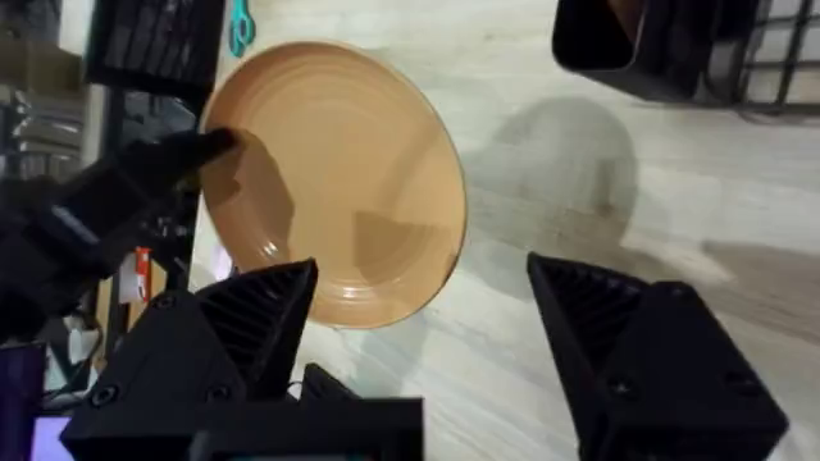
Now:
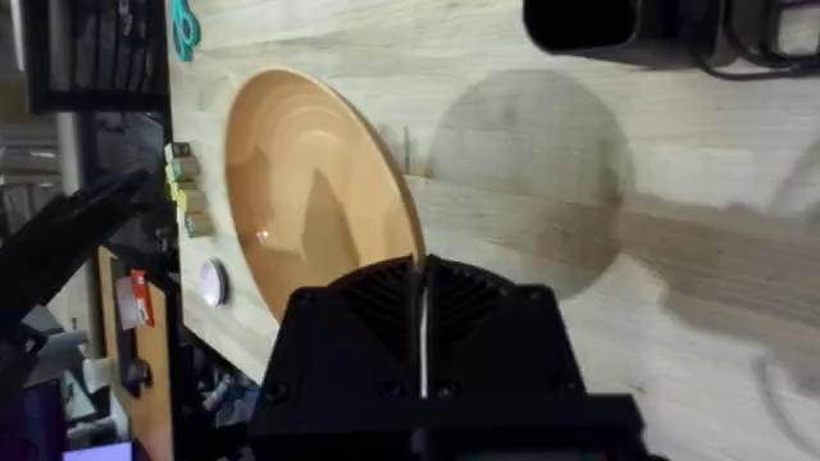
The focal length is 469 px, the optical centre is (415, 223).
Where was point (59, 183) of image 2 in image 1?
[77, 156]
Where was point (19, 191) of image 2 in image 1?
[38, 159]
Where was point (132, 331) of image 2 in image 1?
[127, 305]
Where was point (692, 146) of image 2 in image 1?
[673, 170]
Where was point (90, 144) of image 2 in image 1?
[115, 124]
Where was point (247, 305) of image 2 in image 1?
hidden
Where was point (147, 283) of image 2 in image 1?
[151, 261]
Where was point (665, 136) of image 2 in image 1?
[652, 160]
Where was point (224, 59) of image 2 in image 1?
hidden
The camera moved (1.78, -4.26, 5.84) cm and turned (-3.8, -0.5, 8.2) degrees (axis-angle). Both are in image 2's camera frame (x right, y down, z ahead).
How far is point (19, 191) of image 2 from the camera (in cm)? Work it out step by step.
In image 1: (38, 159)
Lens distortion: small
With the camera's turn undone = (38, 159) rotated by (3.8, 0.5, -8.2) degrees = (34, 182)
Shift in x = 34 - 19 = 15 px
Pixels from centre = 34 - 415 = -381 px
Depth = (focal length * move right - pixels from centre * move ahead) / shift = (469 * 1.78 - (-381) * 5.84) / 15 = (834.82 - (-2225.04)) / 15 = 3059.86 / 15 = 204.0 cm
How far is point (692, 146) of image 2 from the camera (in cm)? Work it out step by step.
In image 1: (673, 170)
Lens distortion: small
With the camera's turn undone = (673, 170) rotated by (3.8, 0.5, -8.2) degrees = (669, 101)
Shift in y = 101 - 146 = -45 px
Pixels from centre = 101 - 223 = -122 px
Depth = (focal length * move down - pixels from centre * move ahead) / shift = (469 * (-4.26) - (-122) * 5.84) / (-45) = (-1997.94 - (-712.48)) / (-45) = -1285.46 / (-45) = 28.6 cm
